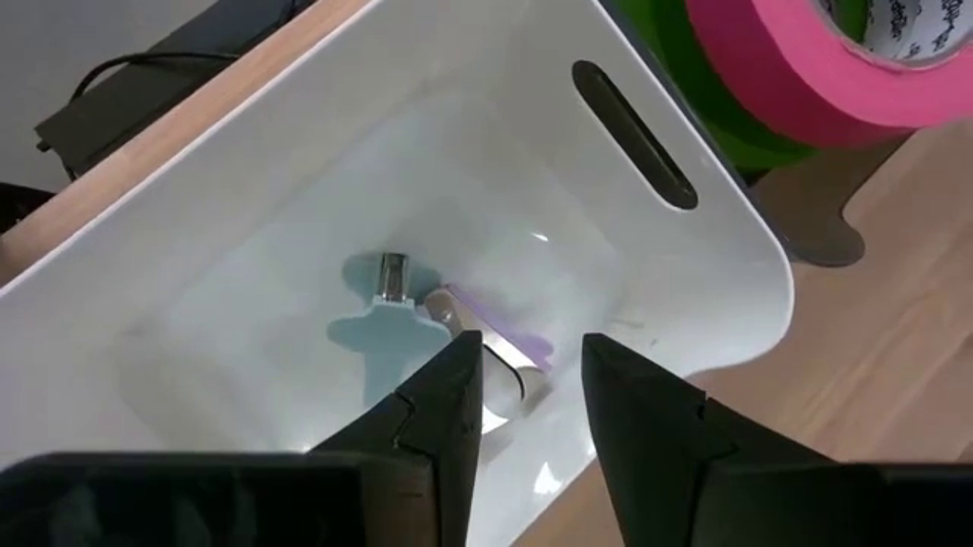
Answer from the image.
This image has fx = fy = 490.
end effector line-up move for the green tape located at (713, 114) ... Right 7 cm and up 5 cm
left or right from the jaws to the pale blue staple remover located at (382, 313) ... Left
